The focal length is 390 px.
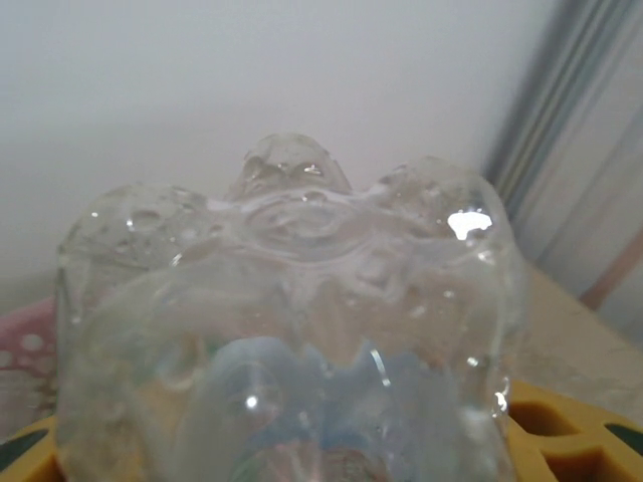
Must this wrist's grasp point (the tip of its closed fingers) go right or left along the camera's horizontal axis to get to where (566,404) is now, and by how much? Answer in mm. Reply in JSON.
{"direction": "right", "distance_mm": 43}

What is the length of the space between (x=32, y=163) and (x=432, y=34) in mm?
539

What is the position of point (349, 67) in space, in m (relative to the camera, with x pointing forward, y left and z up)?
(0.531, -0.043, 0.232)

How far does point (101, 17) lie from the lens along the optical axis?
14.07 inches

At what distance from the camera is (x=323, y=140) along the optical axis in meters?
0.587

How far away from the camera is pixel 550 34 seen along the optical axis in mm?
694

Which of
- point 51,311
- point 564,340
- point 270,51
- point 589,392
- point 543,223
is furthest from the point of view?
point 543,223

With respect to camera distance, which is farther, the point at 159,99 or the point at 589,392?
the point at 589,392

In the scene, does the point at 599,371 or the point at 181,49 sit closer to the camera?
the point at 181,49

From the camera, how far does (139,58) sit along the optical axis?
1.293 ft

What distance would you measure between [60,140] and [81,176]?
4.7 centimetres

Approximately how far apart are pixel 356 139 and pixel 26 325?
486 millimetres

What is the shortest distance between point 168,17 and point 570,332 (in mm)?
745

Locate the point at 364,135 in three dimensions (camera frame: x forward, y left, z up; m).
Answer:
(0.623, -0.074, 0.165)

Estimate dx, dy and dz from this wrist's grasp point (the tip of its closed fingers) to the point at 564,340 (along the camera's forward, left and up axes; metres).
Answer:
(0.553, -0.411, -0.137)

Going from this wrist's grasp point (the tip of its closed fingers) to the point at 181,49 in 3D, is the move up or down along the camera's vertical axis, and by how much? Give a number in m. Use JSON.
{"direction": "up", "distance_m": 0.233}

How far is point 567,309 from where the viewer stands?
69.9cm

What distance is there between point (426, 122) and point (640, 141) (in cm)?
34.2

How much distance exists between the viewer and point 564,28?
2.210 ft

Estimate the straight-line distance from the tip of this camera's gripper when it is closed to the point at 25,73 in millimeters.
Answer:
418

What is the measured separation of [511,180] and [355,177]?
0.384 metres

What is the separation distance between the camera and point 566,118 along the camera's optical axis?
713 mm

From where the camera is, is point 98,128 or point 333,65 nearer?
point 98,128

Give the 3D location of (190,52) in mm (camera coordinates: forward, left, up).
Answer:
(415, 136, 199)

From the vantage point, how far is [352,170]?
2.167ft

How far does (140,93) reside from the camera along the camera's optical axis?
0.415 m

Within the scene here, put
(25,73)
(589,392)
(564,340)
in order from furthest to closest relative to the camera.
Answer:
(564,340)
(589,392)
(25,73)
